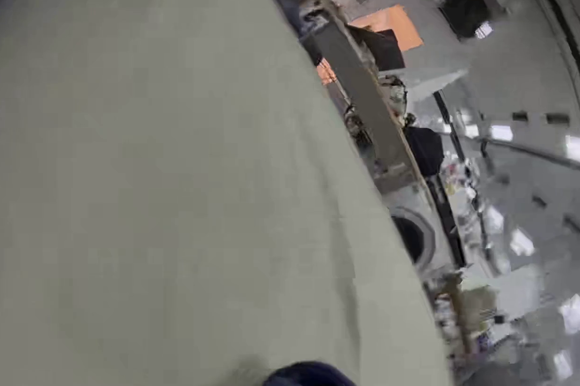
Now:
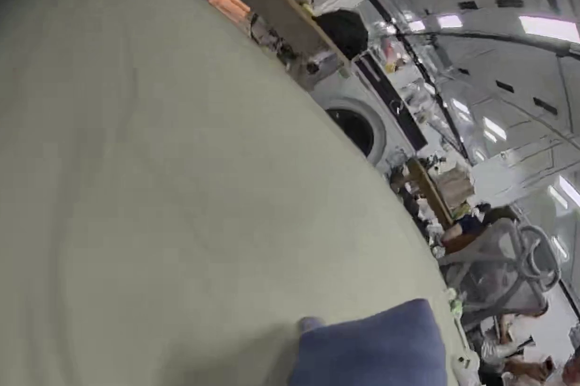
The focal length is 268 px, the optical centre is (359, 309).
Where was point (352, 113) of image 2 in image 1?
[412, 224]
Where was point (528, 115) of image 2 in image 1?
[556, 232]
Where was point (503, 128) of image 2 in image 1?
[531, 241]
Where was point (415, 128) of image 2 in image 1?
[460, 250]
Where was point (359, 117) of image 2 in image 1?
[417, 229]
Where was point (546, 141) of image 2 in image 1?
[569, 260]
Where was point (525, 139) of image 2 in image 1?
[549, 255]
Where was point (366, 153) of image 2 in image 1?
[415, 263]
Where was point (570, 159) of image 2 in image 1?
out of view
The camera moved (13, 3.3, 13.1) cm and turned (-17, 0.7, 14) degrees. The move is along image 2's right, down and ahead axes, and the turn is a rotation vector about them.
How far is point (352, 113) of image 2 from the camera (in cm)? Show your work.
Match in image 1: (412, 224)
Lens distortion: too large to triangulate
Estimated depth ≈ 103.8 cm
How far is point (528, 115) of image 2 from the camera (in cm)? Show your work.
Match in image 1: (556, 232)
Lens distortion: too large to triangulate
Estimated depth ≈ 506.5 cm
